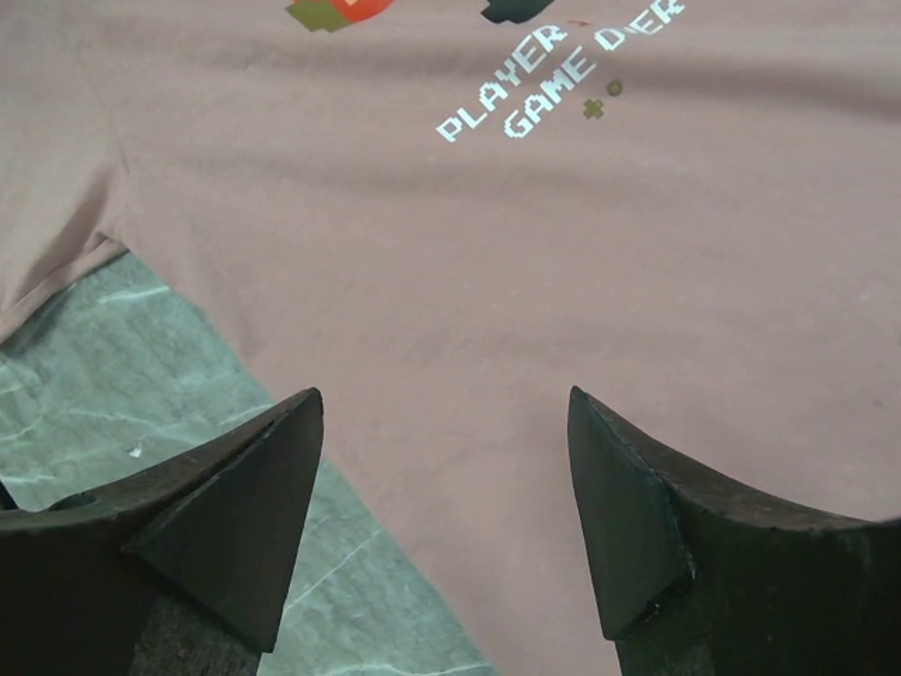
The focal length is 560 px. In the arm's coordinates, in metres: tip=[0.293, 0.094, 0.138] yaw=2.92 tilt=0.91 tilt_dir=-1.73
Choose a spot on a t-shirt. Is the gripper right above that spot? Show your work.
T-shirt: at (439, 214)
Going straight down, the gripper lands at: (472, 380)
Offset right in the image ≈ -0.017 m
Offset up in the image ≈ 0.083 m
Image right, in the arm's axes = (cos(yaw), sin(yaw)) = (cos(2.92), sin(2.92)) = (-0.976, 0.220)
Image up, in the arm's axes = (-sin(yaw), cos(yaw)) = (-0.220, -0.976)
Move = offset right × image right + offset up × image up = -0.017 × (-0.976, 0.220) + 0.083 × (-0.220, -0.976) = (-0.002, -0.085) m
Target = tip + move = (0.293, 0.094) + (-0.002, -0.085) = (0.291, 0.009) m
Distance to move = √((-0.002)² + (-0.085)²) = 0.085 m
Lined up (within 0.02 m)? 0.085 ≥ 0.02, so no
